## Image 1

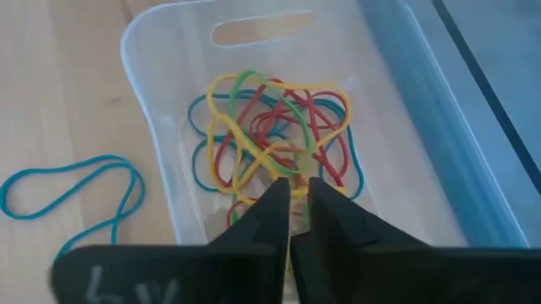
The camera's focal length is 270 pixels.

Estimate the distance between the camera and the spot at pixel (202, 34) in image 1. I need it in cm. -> About 20.7cm.
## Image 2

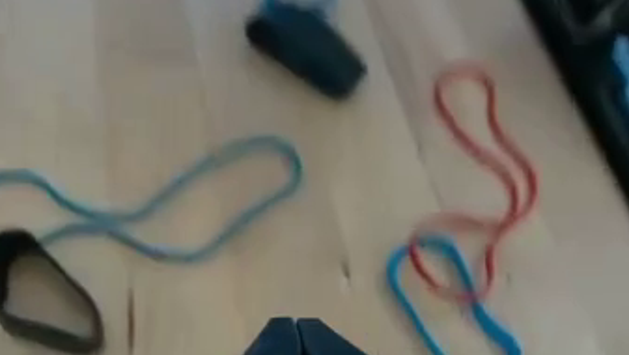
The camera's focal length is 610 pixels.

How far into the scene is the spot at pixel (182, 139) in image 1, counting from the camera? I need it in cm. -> Around 18.0cm.
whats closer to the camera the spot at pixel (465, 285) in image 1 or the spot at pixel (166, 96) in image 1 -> The closer one is the spot at pixel (465, 285) in image 1.
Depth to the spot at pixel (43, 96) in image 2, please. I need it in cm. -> Approximately 25.8cm.
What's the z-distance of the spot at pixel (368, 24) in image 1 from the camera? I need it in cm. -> It's roughly 23.7cm from the lens.
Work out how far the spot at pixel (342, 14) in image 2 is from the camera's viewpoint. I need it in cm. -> 32.9cm or so.
